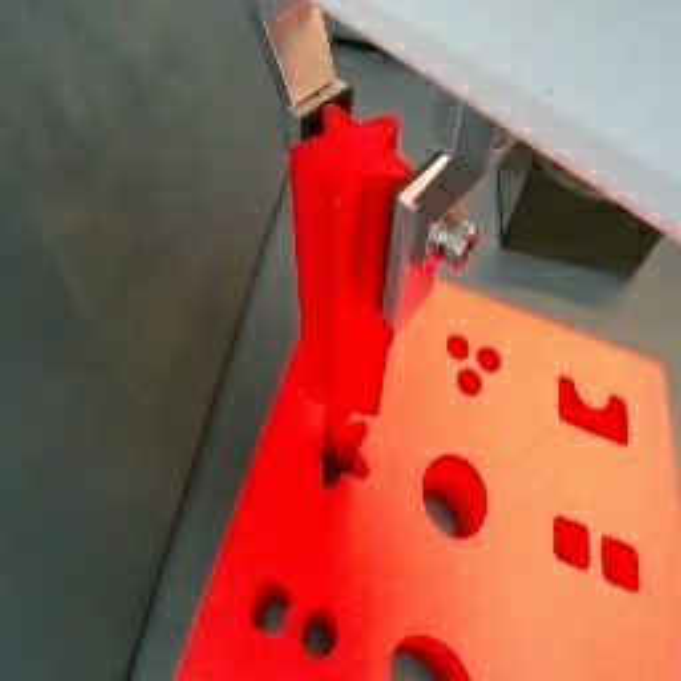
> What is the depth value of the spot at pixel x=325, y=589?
It's about 8.0 in away.
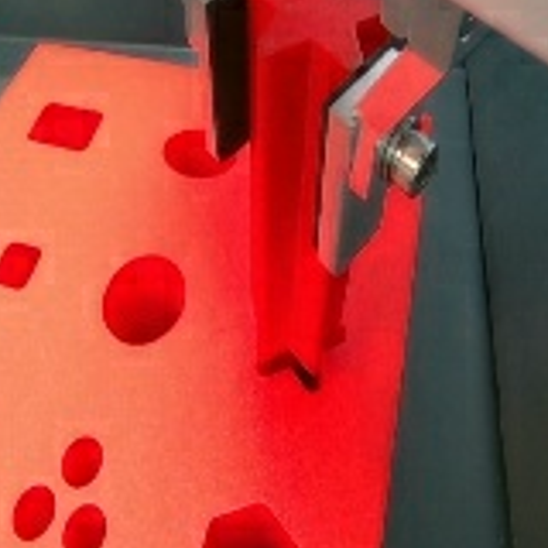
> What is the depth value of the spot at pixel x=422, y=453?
It's about 9.6 in away.
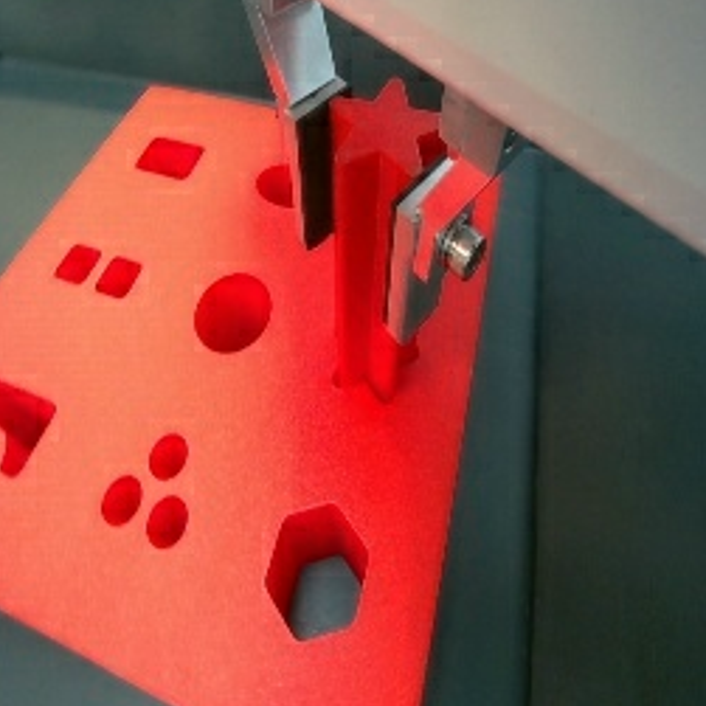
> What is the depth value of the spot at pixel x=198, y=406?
It's about 7.5 in away.
